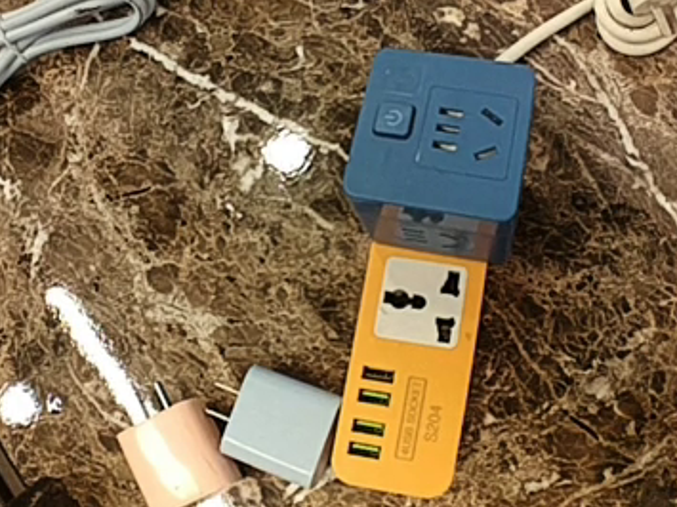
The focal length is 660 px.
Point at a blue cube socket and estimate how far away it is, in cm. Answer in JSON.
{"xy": [443, 126], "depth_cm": 22.1}
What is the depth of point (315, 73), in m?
0.336
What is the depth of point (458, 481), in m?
0.265
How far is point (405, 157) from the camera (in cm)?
21.8
